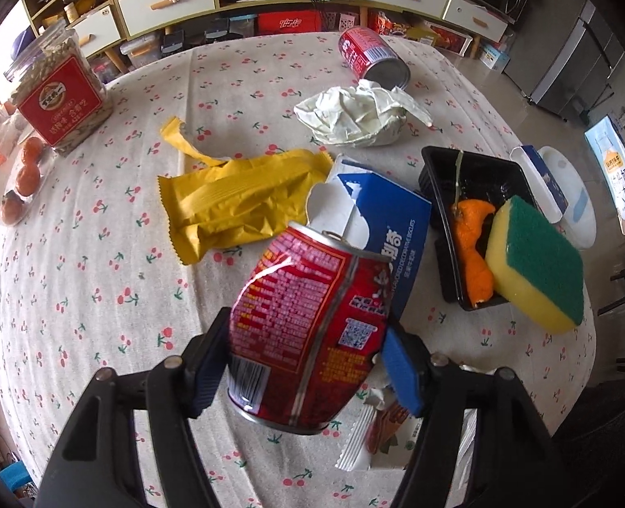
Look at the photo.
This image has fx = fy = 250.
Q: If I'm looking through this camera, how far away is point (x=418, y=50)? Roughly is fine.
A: 26 centimeters
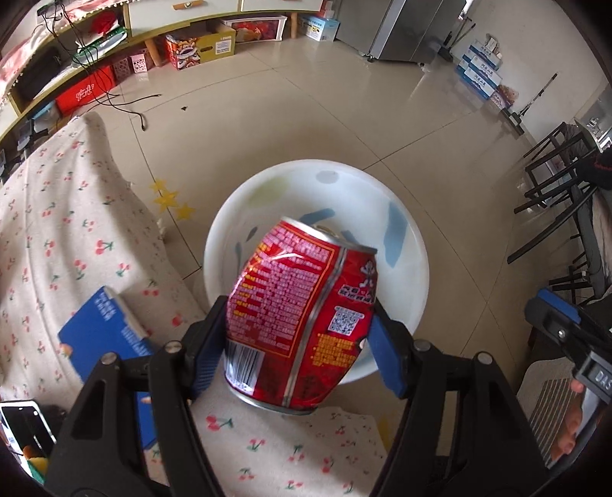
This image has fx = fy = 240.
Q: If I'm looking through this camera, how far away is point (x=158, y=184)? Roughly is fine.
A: 50 centimeters
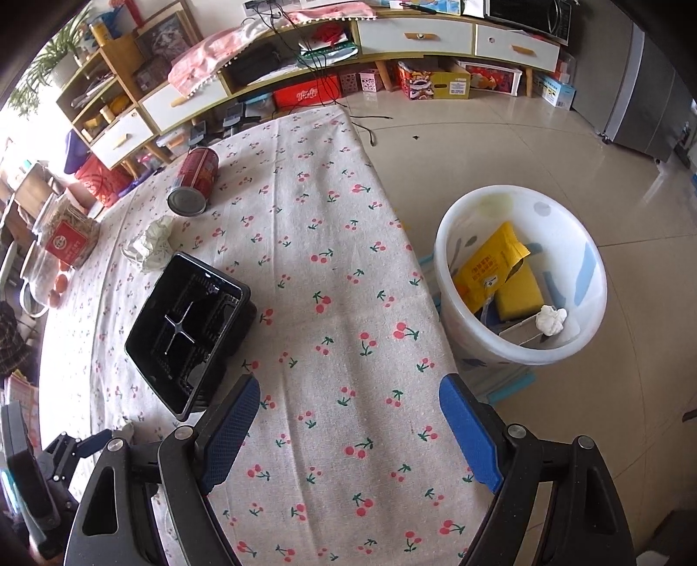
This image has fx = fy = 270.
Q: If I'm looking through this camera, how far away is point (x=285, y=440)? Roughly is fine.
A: 17 centimeters
